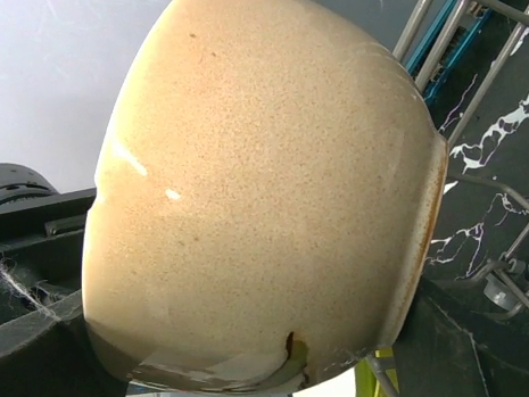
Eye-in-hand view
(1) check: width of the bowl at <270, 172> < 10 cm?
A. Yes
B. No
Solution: A. Yes
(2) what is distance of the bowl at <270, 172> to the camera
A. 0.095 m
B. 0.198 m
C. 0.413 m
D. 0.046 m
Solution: A. 0.095 m
